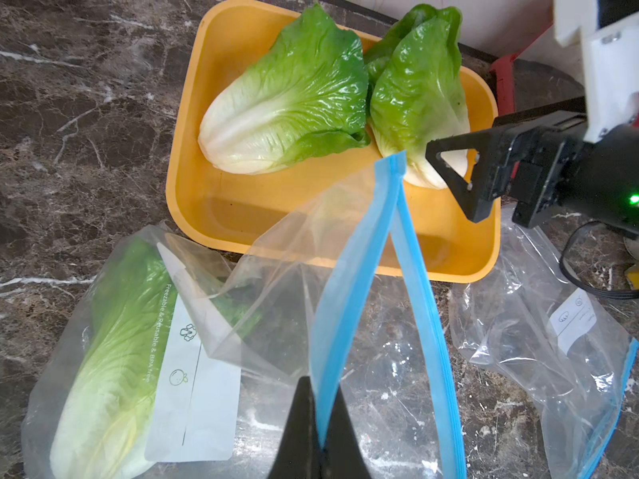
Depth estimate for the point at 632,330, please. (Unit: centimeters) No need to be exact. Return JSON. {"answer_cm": 43}
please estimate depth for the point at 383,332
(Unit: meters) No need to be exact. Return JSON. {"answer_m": 0.33}
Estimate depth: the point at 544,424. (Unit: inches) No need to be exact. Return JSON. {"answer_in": 14}
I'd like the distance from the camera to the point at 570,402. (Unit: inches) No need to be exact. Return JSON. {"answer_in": 15}
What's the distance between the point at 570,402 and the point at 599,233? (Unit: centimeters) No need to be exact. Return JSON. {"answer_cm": 26}
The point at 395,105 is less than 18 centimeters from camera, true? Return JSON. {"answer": false}
